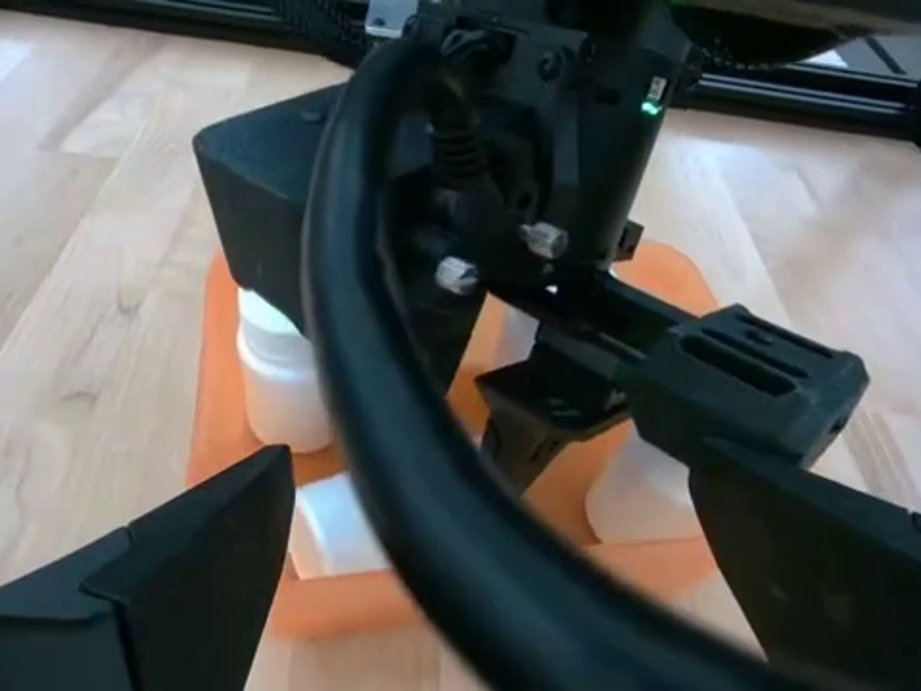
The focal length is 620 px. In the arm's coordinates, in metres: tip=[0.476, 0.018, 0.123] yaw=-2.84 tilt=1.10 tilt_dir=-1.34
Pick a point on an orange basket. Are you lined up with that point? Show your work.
Orange basket: pixel (334, 605)
Spot straight below the gripper: (409, 670)
Error right in the image ≈ -0.025 m
Error up in the image ≈ 0.013 m
Image right, in the arm's axes = (cos(yaw), sin(yaw)) = (cos(-2.84), sin(-2.84)) = (-0.955, -0.297)
Image up, in the arm's axes = (-sin(yaw), cos(yaw)) = (0.297, -0.955)
Move = error right * image right + error up * image up = -0.025 * (-0.955, -0.297) + 0.013 * (0.297, -0.955) = (0.028, -0.005) m
New position = tip + move = (0.476, 0.018) + (0.028, -0.005) = (0.504, 0.013) m
Distance to move = sqrt(0.028^2 + (-0.005)^2) = 0.028 m
Lined up (within 0.02 m)? 0.028 >= 0.02, so no
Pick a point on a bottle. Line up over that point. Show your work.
Bottle: pixel (286, 413)
Spot straight below the gripper: (409, 670)
Error right in the image ≈ -0.051 m
Error up in the image ≈ 0.076 m
Image right, in the arm's axes = (cos(yaw), sin(yaw)) = (cos(-2.84), sin(-2.84)) = (-0.955, -0.297)
Image up, in the arm's axes = (-sin(yaw), cos(yaw)) = (0.297, -0.955)
Move = error right * image right + error up * image up = -0.051 * (-0.955, -0.297) + 0.076 * (0.297, -0.955) = (0.071, -0.057) m
New position = tip + move = (0.476, 0.018) + (0.071, -0.057) = (0.547, -0.039) m
Distance to move = sqrt(0.071^2 + (-0.057)^2) = 0.091 m
Lined up to begin with (within 0.02 m)? 0.091 >= 0.02, so no
